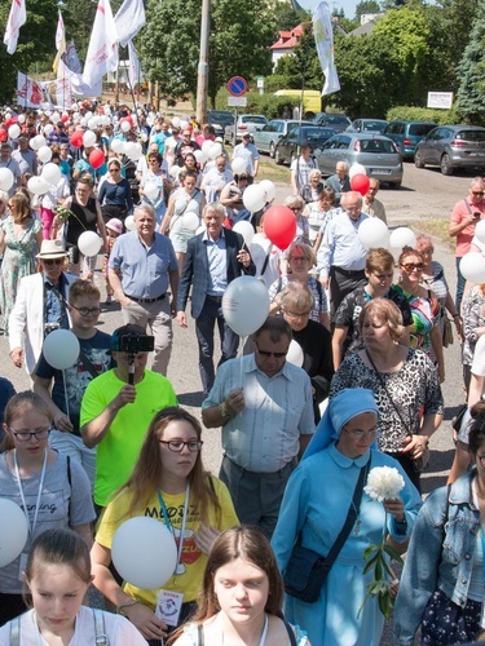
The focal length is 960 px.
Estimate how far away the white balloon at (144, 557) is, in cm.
374.0
